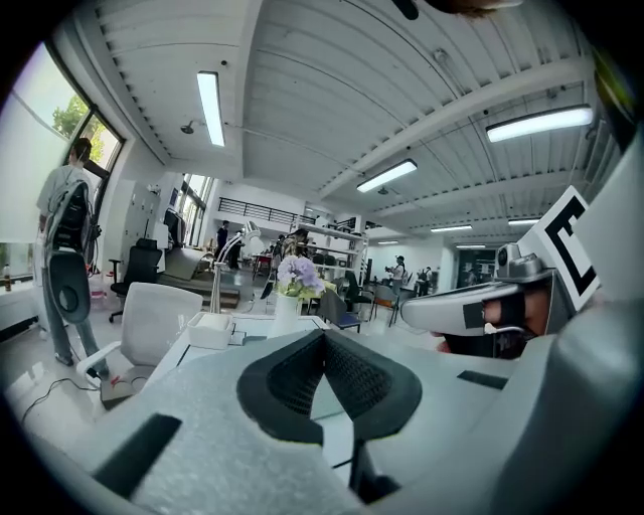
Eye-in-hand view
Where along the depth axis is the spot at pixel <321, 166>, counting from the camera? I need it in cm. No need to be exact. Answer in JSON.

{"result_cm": 258}

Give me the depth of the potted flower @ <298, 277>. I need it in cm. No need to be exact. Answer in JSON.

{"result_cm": 37}

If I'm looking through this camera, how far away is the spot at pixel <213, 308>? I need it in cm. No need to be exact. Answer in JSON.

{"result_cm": 51}

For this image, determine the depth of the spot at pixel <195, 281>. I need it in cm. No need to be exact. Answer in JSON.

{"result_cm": 258}

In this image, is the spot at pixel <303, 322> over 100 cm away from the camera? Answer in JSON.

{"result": false}

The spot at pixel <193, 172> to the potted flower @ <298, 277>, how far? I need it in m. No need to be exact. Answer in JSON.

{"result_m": 3.82}

